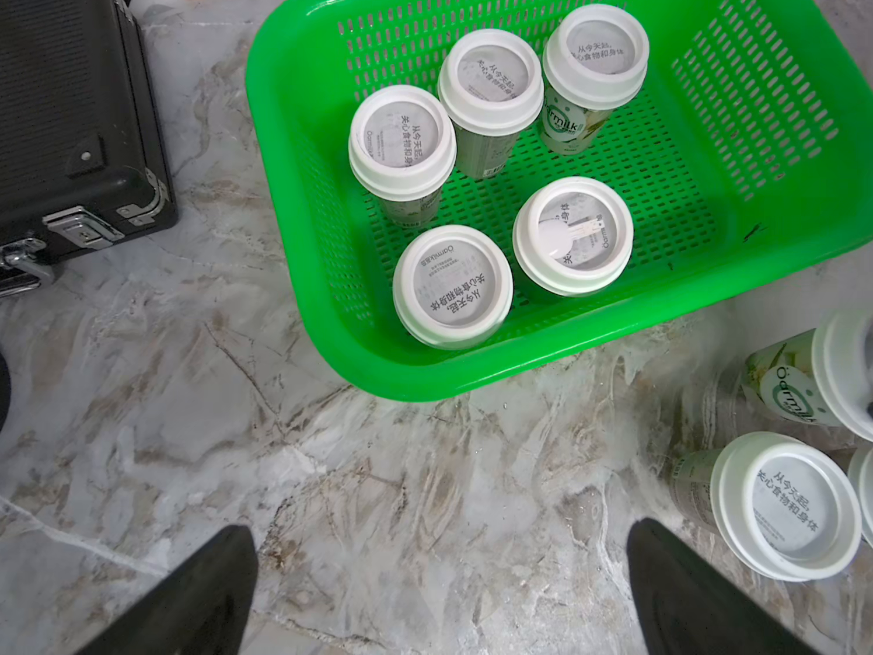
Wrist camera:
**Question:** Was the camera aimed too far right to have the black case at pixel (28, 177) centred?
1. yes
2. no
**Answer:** 1

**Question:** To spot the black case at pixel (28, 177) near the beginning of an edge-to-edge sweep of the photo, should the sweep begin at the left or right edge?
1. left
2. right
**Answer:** 1

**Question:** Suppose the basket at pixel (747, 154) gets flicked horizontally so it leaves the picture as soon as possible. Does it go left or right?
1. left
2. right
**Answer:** 2

